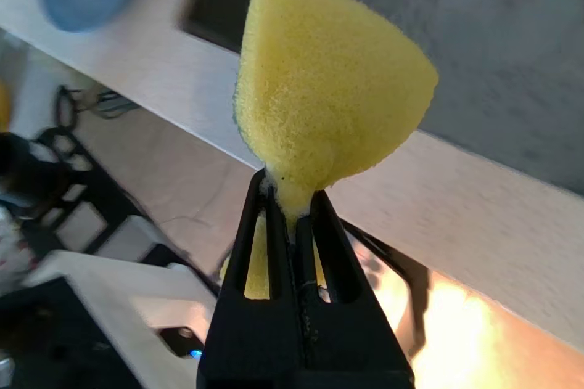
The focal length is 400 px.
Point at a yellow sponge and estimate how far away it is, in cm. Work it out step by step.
Position in the image: (325, 90)
Edges: (241, 135), (385, 19)
Size in pixels = √((385 - 241)² + (135 - 19)²) = 185 px
Real size ≈ 5.2 cm
Distance = focal length × real size / size in pixels = 400 × 5.2 / 185 = 11.2 cm
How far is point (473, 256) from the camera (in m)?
0.32
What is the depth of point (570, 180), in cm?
45.2
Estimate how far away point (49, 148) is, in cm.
58.3
